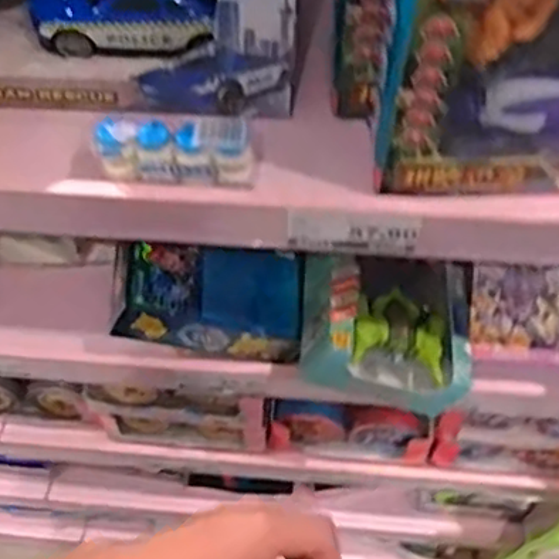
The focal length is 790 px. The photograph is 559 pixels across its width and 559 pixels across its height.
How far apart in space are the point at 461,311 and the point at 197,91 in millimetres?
326

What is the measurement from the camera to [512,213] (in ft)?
1.767

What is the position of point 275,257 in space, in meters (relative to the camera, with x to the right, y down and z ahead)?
(-0.005, -0.021, 0.776)

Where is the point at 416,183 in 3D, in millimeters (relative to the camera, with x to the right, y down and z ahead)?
(90, -63, 535)

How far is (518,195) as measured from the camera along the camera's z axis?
0.540 metres

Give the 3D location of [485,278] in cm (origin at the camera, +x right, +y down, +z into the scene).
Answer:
(18.6, 0.0, 73.1)

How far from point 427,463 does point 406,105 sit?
637mm

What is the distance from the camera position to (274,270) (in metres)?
0.774

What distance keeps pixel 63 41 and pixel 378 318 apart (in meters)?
0.357

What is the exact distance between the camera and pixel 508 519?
1.227 m

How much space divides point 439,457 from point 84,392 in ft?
1.450

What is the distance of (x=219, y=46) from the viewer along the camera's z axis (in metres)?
0.525

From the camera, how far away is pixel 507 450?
973 millimetres

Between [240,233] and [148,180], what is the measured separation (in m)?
0.077

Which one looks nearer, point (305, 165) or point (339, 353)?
point (305, 165)

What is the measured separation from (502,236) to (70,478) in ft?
3.091

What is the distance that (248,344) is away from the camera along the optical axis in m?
0.747

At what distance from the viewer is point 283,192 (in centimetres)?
55.5

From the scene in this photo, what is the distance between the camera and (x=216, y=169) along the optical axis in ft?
1.755
